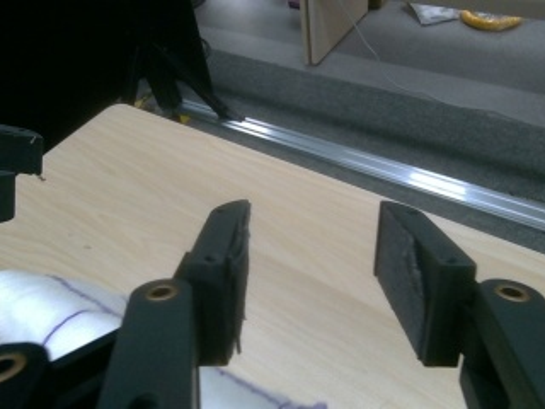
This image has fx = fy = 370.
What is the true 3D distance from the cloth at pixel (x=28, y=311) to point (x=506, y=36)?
81.1 inches
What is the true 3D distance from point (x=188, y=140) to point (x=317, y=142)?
36.4 inches
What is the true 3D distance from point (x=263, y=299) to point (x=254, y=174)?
6.2 inches
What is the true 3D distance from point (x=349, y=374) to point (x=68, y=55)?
49.4 inches
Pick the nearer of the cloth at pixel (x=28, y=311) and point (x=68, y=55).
The cloth at pixel (x=28, y=311)
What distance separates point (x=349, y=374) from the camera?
11.4 inches
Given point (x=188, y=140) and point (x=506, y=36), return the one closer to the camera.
Point (x=188, y=140)
